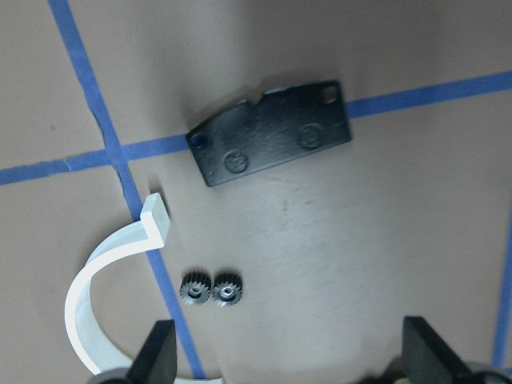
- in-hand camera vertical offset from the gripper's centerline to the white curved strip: Up: 2.4 cm.
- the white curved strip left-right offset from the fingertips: Left: 8.2 cm.
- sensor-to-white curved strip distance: 22.8 cm.
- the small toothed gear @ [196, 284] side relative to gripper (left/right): Left.
